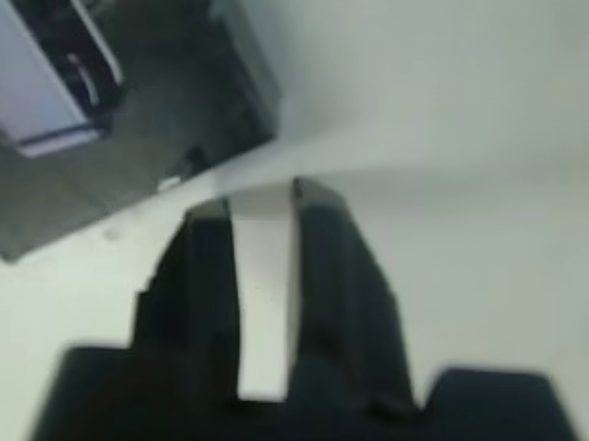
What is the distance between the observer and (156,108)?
0.315 ft

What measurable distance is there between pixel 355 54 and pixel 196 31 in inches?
1.24

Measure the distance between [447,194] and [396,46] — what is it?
0.105 ft

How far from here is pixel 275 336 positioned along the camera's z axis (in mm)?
135

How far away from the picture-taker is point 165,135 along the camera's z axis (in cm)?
9.8

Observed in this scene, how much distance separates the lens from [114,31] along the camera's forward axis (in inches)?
3.59

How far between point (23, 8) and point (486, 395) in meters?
0.086

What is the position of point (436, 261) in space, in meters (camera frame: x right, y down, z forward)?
(0.031, 0.009, 0.126)

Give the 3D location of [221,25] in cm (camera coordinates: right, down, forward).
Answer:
(-1.2, -3.1, 9.1)

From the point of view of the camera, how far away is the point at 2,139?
0.097 meters

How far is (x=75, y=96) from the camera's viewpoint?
0.095m

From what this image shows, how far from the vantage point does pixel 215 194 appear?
120 mm

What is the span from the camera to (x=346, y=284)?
77 mm

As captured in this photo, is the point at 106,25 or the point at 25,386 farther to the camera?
the point at 25,386

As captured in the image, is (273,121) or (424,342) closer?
(273,121)

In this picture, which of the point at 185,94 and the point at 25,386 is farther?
the point at 25,386

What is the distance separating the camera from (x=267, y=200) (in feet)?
0.393

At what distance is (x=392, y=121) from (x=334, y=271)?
1.75 inches

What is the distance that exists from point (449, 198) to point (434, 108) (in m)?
0.019

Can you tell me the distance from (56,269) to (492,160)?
0.097 m

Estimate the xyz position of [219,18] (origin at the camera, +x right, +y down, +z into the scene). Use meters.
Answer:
(-0.012, -0.032, 0.091)
